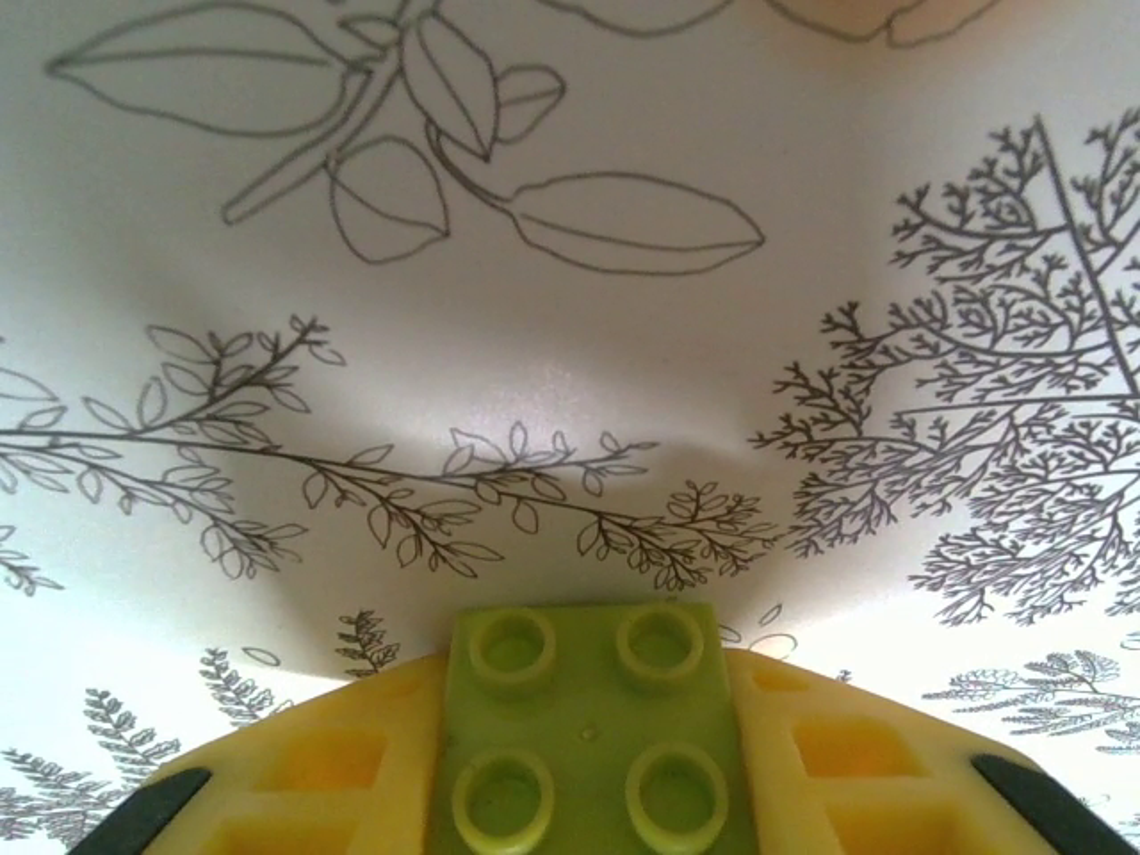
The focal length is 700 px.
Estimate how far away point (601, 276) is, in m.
0.057
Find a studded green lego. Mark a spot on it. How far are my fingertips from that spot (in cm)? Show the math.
Where the fingertips would meet: at (589, 682), depth ≈ 9.4 cm
Studded green lego: at (588, 749), depth ≈ 7.2 cm
Ahead = object depth − fingertip depth = 7.2 − 9.4 = -2.2 cm
Right of the fingertips ≈ 0.0 cm
Down from the fingertips ≈ -0.1 cm
Straight-line distance = √(ahead² + right² + down²) = √((-2.2)² + 0.0² + (-0.1)²) = 2.2 cm
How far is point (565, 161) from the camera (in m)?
0.051
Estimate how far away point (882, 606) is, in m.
0.094
